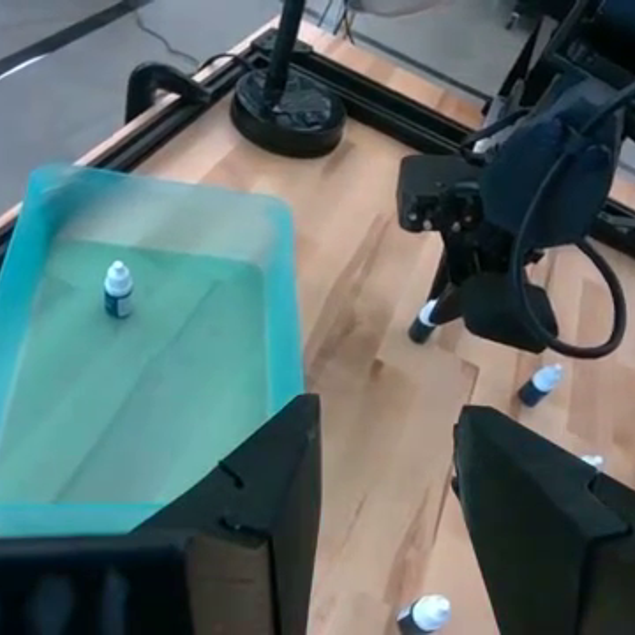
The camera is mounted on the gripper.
What distance lies between the white cap at <431, 609> and the tips of the gripper?
259 millimeters
Is the teal tray at <104, 403> leftward or rightward of the gripper?
left
How far is the teal tray at <104, 403> in front of your fingers, counting only the direction they point?
240 millimeters
